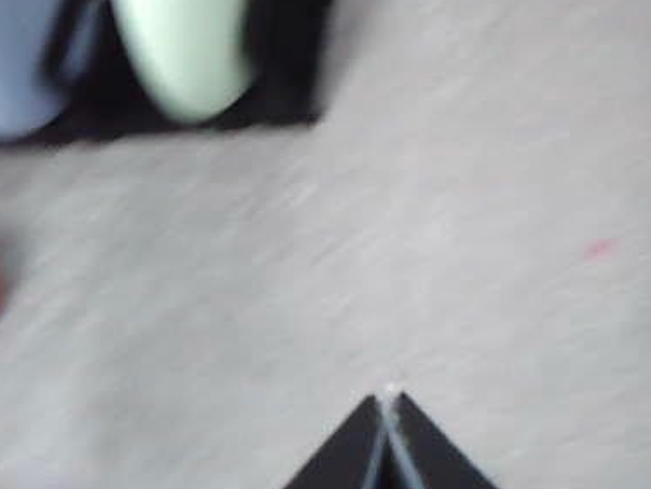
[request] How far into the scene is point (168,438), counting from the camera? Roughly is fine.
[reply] Around 46 cm.
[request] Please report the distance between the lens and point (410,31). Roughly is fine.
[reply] Around 50 cm.
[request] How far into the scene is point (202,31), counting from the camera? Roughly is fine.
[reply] Around 42 cm.
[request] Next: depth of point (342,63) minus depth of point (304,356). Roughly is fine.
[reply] Around 7 cm.
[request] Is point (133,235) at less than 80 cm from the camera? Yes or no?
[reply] Yes.
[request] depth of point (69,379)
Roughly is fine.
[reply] Around 51 cm.
